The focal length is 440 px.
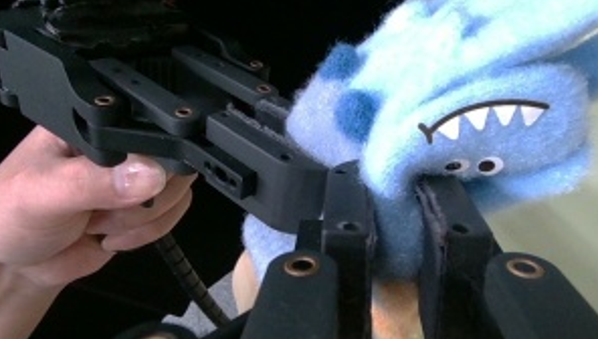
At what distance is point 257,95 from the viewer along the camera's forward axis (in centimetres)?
15.6

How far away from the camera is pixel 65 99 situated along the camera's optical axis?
0.465ft

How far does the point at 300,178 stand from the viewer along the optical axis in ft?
0.391

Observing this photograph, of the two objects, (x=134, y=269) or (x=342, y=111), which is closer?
(x=342, y=111)

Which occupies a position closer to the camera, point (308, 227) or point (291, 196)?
point (308, 227)

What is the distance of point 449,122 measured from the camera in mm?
96

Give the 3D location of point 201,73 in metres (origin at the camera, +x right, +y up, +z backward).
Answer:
(-0.037, 0.037, -0.172)

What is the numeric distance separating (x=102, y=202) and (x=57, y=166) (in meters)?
0.025

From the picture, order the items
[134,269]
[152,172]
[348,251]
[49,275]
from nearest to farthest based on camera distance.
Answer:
[348,251] < [152,172] < [49,275] < [134,269]

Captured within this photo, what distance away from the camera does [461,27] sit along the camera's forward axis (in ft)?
0.329

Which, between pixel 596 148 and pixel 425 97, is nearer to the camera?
pixel 425 97

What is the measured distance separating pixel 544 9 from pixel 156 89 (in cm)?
11.1

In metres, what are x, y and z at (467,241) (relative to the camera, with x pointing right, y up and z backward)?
(0.025, -0.011, -0.064)

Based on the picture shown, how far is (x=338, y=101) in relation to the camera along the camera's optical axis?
12.1 centimetres

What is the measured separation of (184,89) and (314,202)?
0.086 metres

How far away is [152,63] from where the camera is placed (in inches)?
6.86

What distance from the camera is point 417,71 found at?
105 millimetres

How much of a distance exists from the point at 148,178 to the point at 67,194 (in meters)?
0.037

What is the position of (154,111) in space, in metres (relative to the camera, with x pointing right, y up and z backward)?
(-0.042, 0.017, -0.133)

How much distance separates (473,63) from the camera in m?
0.097

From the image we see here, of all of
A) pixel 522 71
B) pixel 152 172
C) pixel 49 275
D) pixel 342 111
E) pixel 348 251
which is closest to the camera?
pixel 348 251

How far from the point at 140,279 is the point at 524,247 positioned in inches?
46.34
